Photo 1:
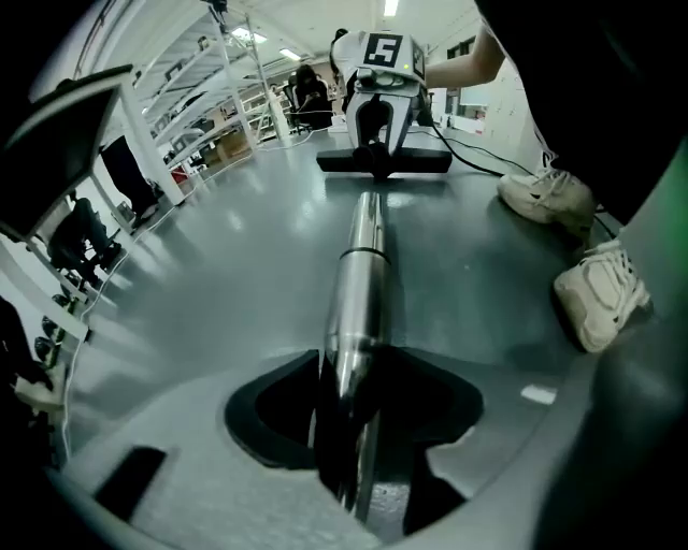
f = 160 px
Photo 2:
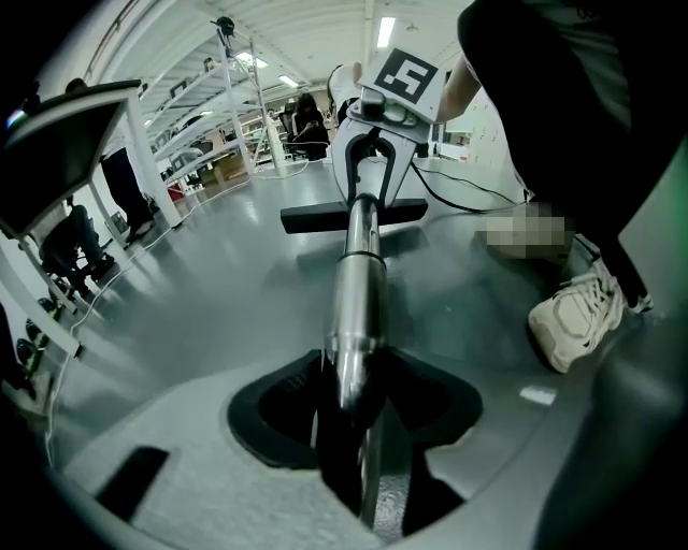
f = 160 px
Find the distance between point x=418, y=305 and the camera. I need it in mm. 195 millimeters
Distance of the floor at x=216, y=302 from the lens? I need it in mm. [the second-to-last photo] 167 millimeters
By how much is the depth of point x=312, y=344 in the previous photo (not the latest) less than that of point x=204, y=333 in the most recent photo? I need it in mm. 51 millimeters
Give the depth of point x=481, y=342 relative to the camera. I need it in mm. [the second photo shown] 149 millimeters
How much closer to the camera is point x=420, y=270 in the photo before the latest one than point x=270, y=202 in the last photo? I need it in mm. 367 millimeters
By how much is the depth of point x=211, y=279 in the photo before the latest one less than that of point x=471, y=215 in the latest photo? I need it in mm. 163 millimeters
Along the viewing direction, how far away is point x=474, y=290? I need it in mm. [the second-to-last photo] 139 millimeters
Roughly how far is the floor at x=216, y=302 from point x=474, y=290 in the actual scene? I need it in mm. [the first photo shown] 291 millimeters
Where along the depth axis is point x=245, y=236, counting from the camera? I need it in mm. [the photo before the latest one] 244 millimeters
